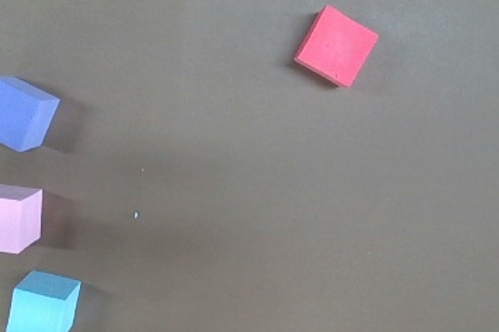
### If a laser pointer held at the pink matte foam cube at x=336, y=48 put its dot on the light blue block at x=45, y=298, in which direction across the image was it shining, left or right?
Left.

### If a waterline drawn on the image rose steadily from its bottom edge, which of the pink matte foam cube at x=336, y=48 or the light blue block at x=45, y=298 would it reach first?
The light blue block.

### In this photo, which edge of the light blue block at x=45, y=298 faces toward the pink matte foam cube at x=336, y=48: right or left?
Right.

